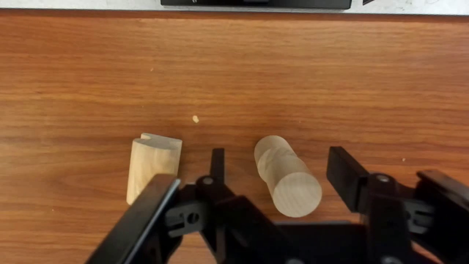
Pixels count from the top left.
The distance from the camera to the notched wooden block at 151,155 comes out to nineteen centimetres.
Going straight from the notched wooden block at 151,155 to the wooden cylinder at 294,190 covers ten centimetres.
